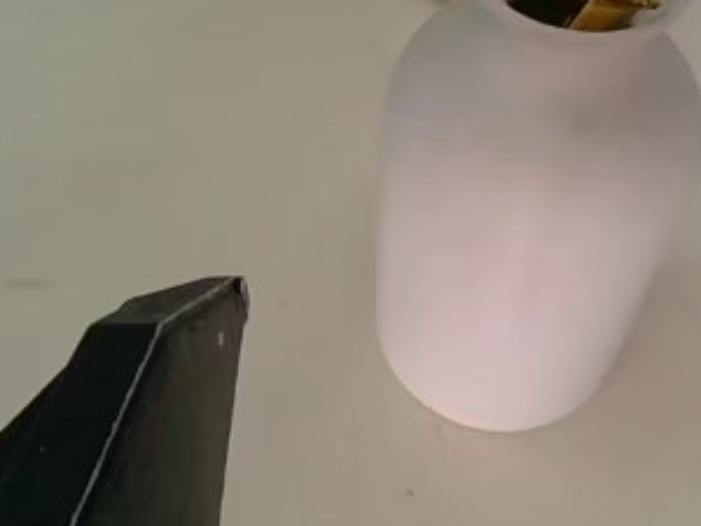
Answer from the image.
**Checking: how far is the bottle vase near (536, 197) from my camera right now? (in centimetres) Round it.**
20 cm.

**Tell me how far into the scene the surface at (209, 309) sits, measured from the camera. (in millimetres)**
89 mm.

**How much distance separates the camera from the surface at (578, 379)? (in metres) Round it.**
0.26 m.

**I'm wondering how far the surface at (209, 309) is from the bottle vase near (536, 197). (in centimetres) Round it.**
12 cm.

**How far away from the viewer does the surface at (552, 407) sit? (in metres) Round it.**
0.26 m.

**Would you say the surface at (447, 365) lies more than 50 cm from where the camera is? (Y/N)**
N.

